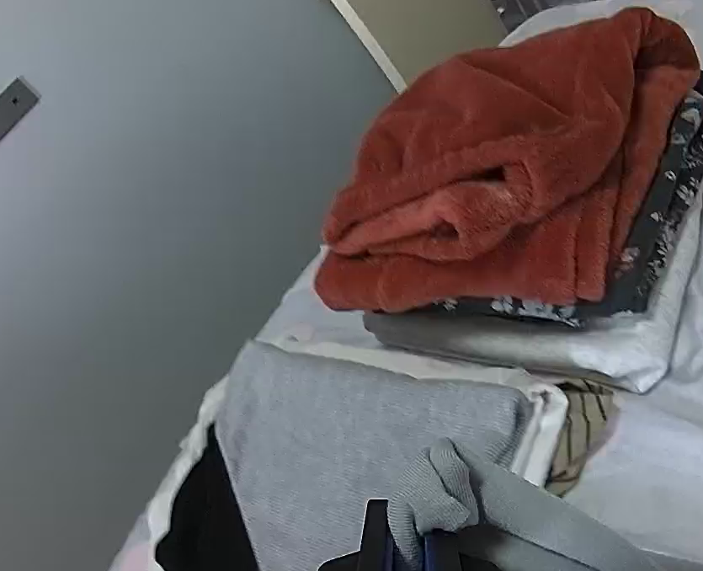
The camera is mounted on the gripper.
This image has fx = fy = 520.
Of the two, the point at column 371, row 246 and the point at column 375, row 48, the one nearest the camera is the point at column 371, row 246.
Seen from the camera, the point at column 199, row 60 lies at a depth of 121.1 cm.
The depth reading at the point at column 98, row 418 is 109.3 cm.
